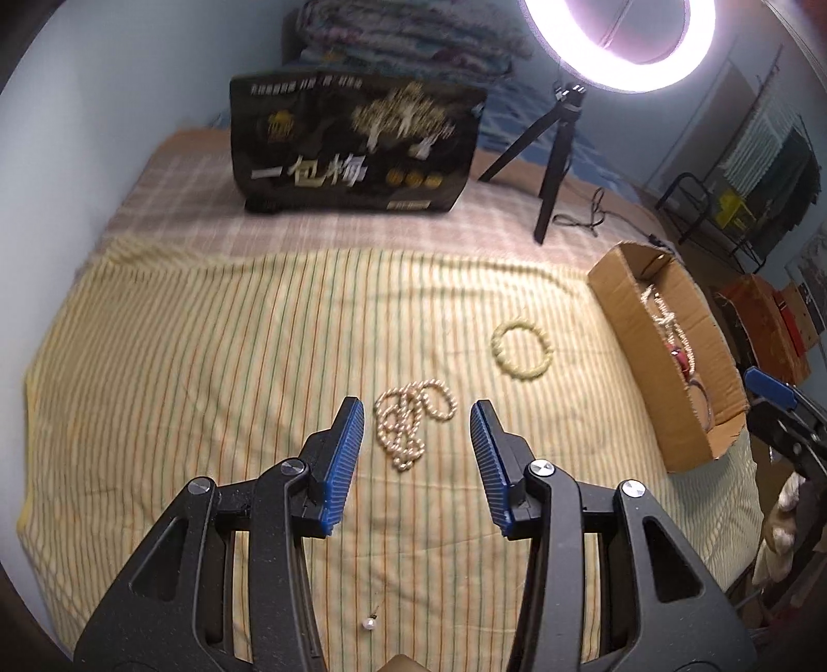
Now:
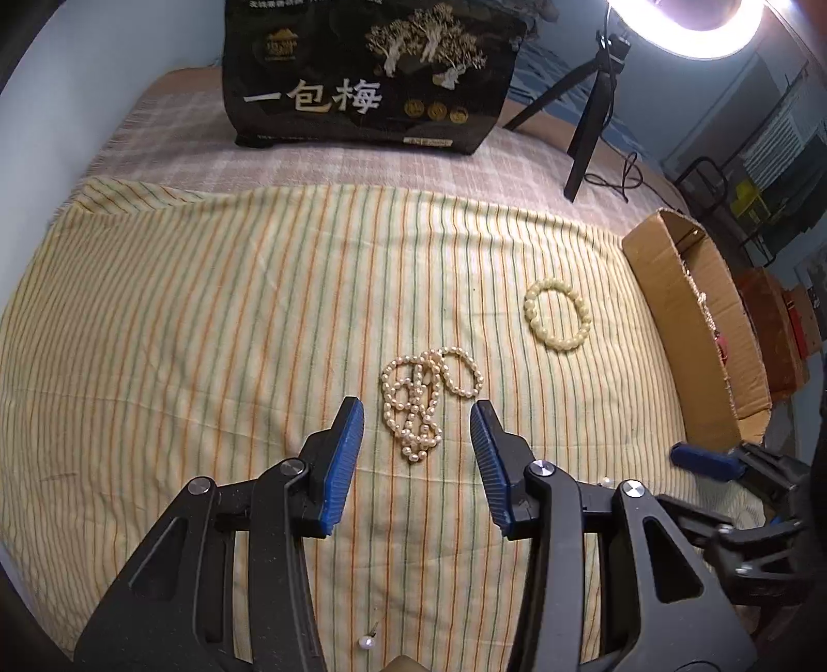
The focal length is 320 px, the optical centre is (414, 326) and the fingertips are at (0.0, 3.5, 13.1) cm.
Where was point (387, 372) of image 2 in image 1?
[380, 401]
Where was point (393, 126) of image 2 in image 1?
[378, 194]
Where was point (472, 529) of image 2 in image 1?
[453, 525]
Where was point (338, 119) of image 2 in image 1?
[332, 188]
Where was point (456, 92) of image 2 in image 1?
[428, 161]
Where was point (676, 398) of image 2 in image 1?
[645, 411]
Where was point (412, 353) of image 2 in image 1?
[398, 386]
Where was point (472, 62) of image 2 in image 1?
[441, 132]
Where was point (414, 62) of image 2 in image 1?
[392, 138]
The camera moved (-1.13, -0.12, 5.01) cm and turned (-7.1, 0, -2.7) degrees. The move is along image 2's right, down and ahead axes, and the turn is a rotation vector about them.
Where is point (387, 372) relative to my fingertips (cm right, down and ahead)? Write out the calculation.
In image 1: (380, 401)
Lens distortion: too large to triangulate
Estimated depth ≈ 17.0 cm
Right of the camera = (x - centre x) * depth / focal length = (387 - 414) * 17.0 / 320 = -1.4 cm
Down from the camera = (y - centre y) * depth / focal length = (372 - 326) * 17.0 / 320 = 2.4 cm
Offset = (right, down, depth) - fingertips = (-1.4, 2.4, 17.0) - (0.0, 3.5, 13.1) = (-1.4, -1.1, 3.9) cm
Would closing now pinch that exact spot? no
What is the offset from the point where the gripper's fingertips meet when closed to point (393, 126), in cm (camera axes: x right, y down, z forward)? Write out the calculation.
In image 1: (378, 194)
Lens distortion: too large to triangulate
Estimated depth ≈ 23.6 cm
Right of the camera ≈ -1.8 cm
Down from the camera ≈ -17.1 cm
Offset = (right, down, depth) - fingertips = (-1.8, -17.1, 23.6) - (0.0, 3.5, 13.1) = (-1.8, -20.6, 10.5) cm
Would closing now pinch that exact spot? no
